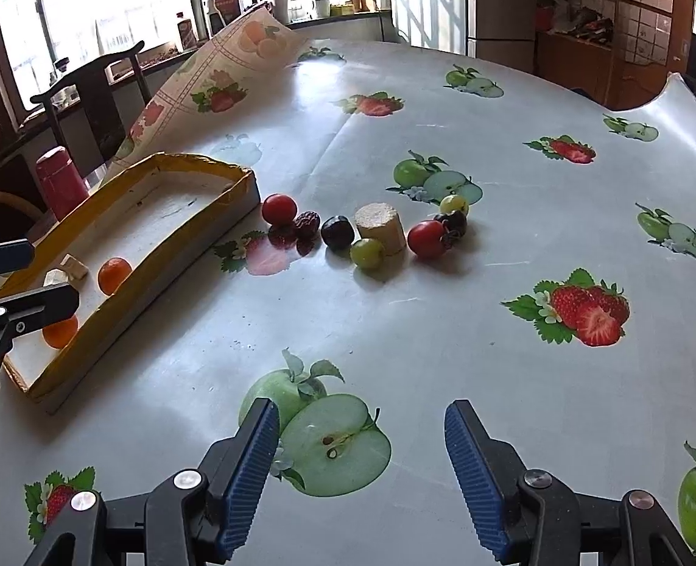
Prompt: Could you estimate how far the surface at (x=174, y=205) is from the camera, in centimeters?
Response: 40.4 centimeters

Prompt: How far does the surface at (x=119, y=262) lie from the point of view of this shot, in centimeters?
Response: 28.7 centimeters

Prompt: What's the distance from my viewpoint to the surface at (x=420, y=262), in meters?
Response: 0.281 meters

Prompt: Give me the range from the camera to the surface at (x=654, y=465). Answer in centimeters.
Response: 13.2 centimeters

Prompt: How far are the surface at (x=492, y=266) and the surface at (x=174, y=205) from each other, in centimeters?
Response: 35.1 centimeters

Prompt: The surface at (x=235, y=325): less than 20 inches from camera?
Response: yes

